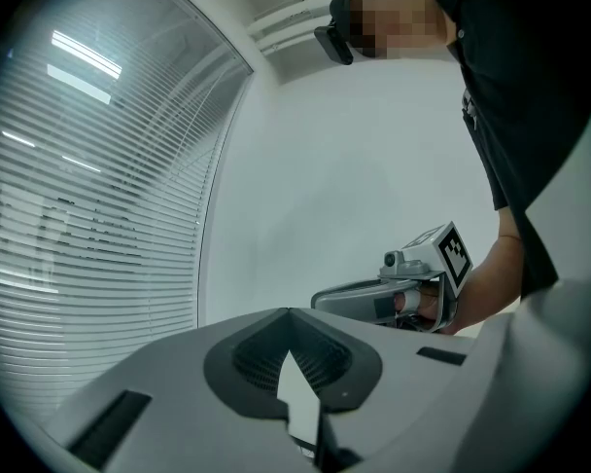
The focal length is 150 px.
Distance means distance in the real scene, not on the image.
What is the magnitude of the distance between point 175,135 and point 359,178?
0.751 meters

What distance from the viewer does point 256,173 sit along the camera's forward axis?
30.11 inches

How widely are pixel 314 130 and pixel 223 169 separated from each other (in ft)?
1.805

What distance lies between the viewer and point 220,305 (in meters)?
0.523

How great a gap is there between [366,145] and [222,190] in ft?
2.290

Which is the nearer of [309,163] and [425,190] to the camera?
[425,190]

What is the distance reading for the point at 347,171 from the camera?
0.620 meters

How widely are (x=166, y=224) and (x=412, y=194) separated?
2.995ft

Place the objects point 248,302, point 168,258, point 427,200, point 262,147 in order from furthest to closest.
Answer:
1. point 262,147
2. point 248,302
3. point 427,200
4. point 168,258

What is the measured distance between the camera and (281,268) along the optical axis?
2.212ft

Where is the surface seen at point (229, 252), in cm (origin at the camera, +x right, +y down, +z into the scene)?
(-28.1, 6.9, 59.4)

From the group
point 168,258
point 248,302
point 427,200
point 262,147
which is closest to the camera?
point 168,258

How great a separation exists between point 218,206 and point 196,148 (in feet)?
0.834

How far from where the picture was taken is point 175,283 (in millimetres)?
387

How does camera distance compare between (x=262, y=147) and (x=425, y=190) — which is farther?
(x=262, y=147)

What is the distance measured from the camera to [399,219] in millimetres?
513

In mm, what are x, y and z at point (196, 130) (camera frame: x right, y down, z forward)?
(-396, -426, 445)

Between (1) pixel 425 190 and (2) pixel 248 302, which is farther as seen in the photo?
(2) pixel 248 302

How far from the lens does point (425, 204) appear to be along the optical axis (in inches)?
18.81

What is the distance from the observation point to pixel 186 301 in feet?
1.349

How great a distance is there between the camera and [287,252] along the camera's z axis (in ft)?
2.210

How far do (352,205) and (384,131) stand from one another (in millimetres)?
444

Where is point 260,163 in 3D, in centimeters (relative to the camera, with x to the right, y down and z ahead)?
(-20.3, -43.4, 79.8)
